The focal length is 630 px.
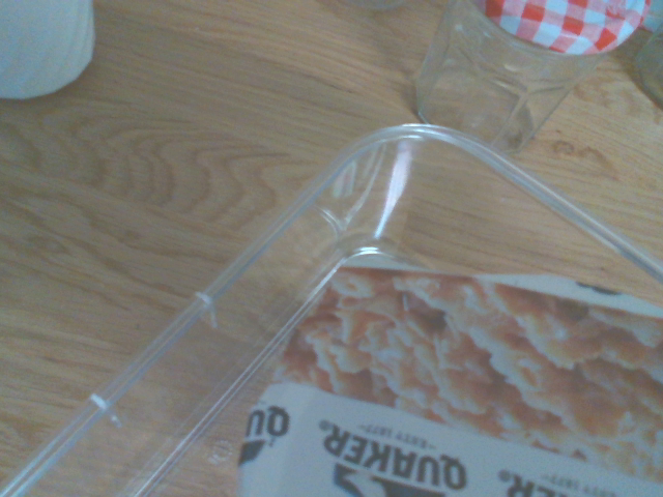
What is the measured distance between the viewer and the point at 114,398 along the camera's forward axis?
182 mm

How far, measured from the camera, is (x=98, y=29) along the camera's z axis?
31.2 cm

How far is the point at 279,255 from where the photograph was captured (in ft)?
0.922

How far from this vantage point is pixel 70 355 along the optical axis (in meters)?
0.246

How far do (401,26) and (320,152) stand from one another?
9.7 centimetres

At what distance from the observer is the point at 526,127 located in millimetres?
293

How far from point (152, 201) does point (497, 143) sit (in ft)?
0.538

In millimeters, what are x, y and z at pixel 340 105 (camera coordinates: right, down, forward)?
(4, -70, 319)

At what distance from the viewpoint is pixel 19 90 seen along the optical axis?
276mm

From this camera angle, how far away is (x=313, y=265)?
0.282 metres

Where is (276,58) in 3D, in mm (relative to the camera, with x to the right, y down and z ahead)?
(-29, -95, 325)

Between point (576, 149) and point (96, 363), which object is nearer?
point (96, 363)

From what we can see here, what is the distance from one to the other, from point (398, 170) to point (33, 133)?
6.64 inches

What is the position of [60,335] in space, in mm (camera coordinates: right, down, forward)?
(-107, 37, 248)

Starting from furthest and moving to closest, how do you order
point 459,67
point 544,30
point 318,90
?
point 318,90
point 459,67
point 544,30

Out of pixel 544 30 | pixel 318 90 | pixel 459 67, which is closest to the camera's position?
pixel 544 30

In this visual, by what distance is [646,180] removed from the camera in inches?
12.73

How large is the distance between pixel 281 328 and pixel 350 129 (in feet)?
0.357

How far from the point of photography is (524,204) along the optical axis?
1.037 feet

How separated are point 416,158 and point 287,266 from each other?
0.090 m

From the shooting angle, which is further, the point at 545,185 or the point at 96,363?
the point at 545,185

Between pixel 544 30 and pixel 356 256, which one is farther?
pixel 356 256

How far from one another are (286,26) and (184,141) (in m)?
0.090
